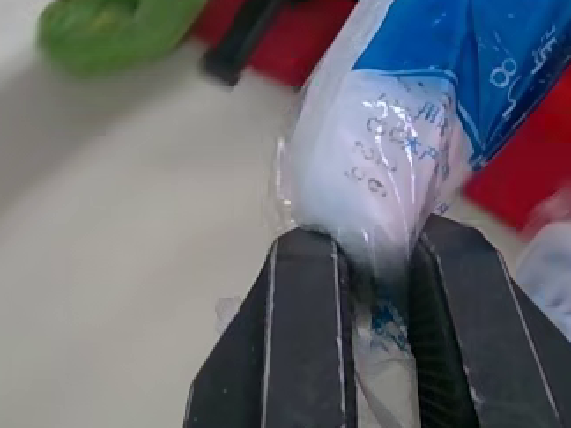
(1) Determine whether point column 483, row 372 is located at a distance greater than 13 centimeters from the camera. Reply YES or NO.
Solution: NO.
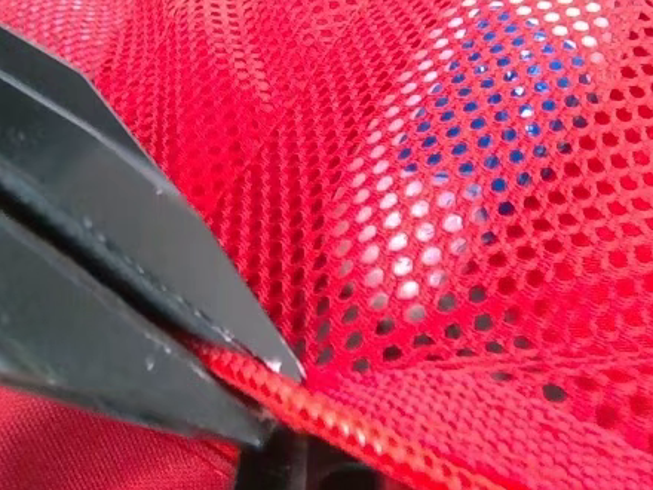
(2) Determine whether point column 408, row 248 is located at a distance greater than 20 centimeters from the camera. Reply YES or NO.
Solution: NO.
